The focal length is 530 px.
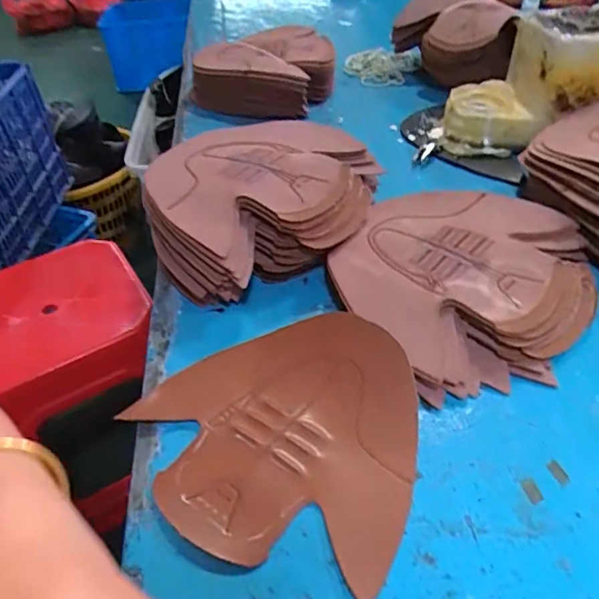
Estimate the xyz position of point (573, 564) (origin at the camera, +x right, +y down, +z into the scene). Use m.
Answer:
(0.138, 0.133, 0.268)

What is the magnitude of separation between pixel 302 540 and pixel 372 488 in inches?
1.92

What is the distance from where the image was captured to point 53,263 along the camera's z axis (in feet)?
3.199

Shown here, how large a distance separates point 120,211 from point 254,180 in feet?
4.260

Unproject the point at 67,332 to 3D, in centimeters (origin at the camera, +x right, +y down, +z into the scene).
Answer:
(-37.8, 5.4, 87.0)

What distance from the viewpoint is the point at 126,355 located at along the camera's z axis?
32.49 inches

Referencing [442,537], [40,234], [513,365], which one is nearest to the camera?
[442,537]

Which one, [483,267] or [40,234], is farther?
[40,234]

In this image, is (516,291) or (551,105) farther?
(551,105)

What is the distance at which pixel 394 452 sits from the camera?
319 mm

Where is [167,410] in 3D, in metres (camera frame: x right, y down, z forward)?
(-0.086, 0.072, 0.348)

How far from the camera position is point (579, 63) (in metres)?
0.531

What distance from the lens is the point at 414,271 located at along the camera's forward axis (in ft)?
1.306

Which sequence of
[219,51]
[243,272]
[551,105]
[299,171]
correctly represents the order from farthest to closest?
1. [219,51]
2. [551,105]
3. [299,171]
4. [243,272]

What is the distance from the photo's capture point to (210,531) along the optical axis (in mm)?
290

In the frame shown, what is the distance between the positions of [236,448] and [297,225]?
7.09 inches

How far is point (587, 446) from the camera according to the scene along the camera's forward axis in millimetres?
315

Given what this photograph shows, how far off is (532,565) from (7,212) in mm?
1155

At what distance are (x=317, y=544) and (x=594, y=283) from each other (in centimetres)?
28.6

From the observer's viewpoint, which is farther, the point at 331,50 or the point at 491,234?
the point at 331,50

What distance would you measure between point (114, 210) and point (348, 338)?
1.407 m

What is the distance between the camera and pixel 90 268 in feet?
3.093

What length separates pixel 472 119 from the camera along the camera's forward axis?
1.906 ft
